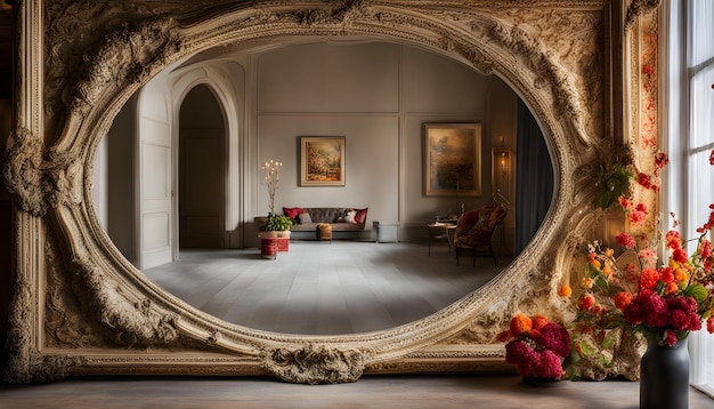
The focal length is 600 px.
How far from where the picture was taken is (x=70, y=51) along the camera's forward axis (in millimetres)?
4012

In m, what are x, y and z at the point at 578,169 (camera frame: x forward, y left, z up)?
(4.09, -1.50, 0.24)

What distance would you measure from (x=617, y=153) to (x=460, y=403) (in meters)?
1.94

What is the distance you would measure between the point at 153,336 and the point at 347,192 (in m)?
10.4

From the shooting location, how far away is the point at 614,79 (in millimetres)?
4059

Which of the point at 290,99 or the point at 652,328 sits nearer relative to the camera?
the point at 652,328

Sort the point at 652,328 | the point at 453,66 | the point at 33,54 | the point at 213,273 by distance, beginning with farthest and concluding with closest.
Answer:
1. the point at 453,66
2. the point at 213,273
3. the point at 33,54
4. the point at 652,328

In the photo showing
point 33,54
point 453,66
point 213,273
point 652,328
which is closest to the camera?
point 652,328

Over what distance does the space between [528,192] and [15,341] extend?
744 cm

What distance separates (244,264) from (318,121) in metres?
5.18

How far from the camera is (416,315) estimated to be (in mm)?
5738

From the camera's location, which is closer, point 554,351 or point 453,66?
point 554,351

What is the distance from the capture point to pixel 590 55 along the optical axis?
412 centimetres

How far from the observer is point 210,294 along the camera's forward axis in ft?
22.6

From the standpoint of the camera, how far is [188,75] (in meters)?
10.5

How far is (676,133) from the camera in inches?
156

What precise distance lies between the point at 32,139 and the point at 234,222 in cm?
924

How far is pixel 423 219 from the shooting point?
14125mm

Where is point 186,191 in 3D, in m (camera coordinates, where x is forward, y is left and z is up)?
(13.36, 3.77, 0.29)

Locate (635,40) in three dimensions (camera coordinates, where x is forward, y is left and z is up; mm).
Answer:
(4062, -1874, 1100)

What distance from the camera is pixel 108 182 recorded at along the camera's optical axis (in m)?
8.77

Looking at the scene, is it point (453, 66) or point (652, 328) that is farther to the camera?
point (453, 66)

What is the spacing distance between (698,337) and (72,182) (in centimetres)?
412
